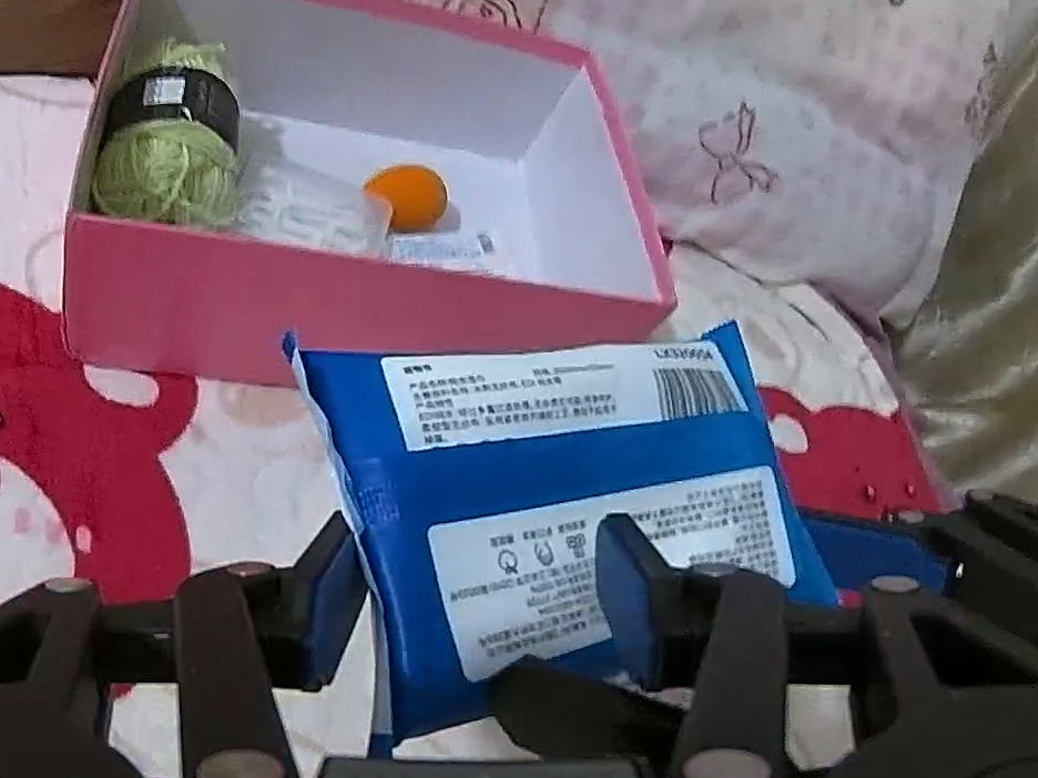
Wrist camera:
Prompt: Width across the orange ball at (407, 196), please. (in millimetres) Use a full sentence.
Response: The width across the orange ball at (407, 196) works out to 48 millimetres.

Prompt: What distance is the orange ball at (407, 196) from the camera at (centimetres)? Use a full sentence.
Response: The z-distance from the camera to the orange ball at (407, 196) is 47.7 centimetres.

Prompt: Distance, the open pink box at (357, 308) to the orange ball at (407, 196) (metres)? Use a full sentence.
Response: A string stretched from the open pink box at (357, 308) to the orange ball at (407, 196) would measure 0.134 metres.

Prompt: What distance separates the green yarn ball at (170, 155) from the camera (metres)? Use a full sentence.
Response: Seen from the camera, the green yarn ball at (170, 155) lies at a depth of 0.371 metres.

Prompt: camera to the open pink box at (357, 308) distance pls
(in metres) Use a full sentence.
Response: In camera coordinates, the open pink box at (357, 308) has a depth of 0.363 metres.

